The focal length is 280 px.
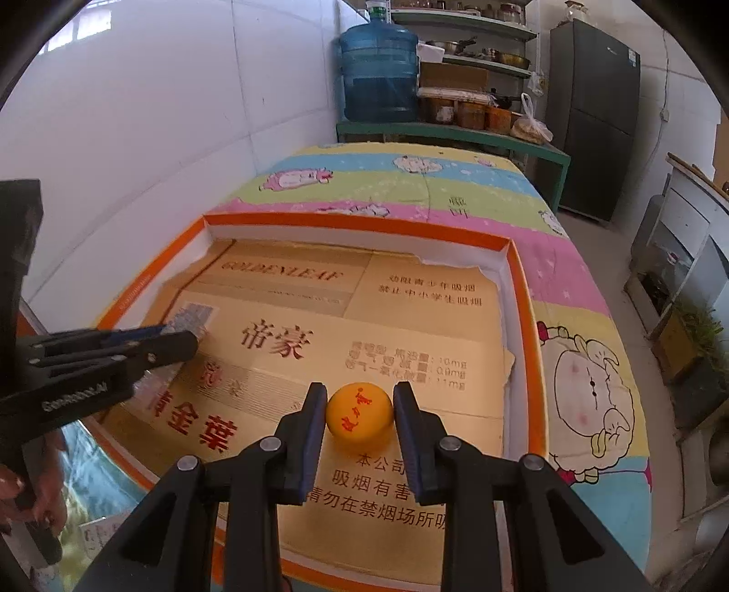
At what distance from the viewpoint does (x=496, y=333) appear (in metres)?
0.166

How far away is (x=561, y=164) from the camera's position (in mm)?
656

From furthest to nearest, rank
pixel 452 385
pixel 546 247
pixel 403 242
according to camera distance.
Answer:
1. pixel 546 247
2. pixel 403 242
3. pixel 452 385

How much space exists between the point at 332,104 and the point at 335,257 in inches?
31.82

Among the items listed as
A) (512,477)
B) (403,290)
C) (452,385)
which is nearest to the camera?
(512,477)

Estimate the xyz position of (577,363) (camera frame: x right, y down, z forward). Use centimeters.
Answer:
(15.0, 3.1, 15.1)

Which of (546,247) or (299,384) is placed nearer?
(299,384)

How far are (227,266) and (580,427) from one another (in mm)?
301

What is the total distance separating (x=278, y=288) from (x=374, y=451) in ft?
0.452

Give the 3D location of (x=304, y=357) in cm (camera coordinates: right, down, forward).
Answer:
(-3.3, 2.3, 15.9)

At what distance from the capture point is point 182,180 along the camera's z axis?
296 mm

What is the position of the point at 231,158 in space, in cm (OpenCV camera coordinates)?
(-22.1, -27.1, 38.0)

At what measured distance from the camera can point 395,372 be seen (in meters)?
0.152

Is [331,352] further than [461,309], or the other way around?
[461,309]

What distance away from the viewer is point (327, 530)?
99mm

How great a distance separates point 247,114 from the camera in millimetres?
378

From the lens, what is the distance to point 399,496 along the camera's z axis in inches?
4.29

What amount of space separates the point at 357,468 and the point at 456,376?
0.073 m

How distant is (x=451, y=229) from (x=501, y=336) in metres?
0.092

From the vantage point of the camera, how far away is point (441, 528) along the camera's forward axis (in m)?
0.096

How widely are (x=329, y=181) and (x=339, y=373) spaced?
1.047 feet

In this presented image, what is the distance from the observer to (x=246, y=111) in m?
0.373

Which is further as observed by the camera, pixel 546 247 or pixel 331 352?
pixel 546 247
